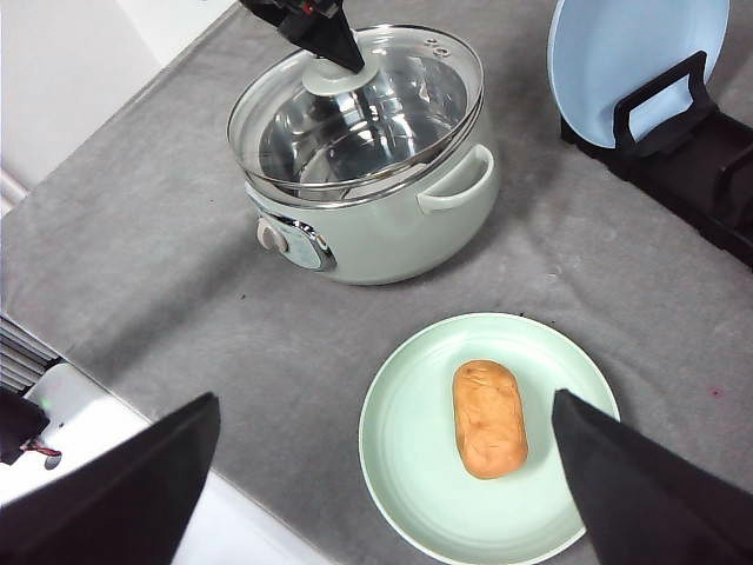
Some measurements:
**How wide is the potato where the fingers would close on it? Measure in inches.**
Approximately 2 inches.

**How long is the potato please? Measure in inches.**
Approximately 4 inches.

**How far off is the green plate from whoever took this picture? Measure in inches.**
Approximately 17 inches.

